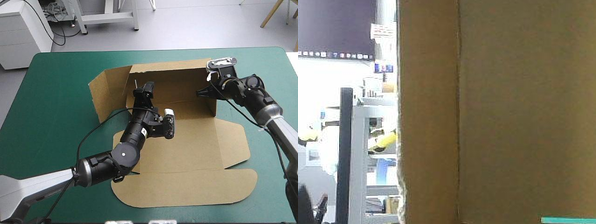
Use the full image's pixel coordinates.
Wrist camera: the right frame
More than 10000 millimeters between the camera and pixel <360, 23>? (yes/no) no
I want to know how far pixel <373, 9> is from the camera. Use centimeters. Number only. 466.2
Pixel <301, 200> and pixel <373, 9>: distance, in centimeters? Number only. 474.7
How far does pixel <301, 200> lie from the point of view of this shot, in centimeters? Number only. 11.4
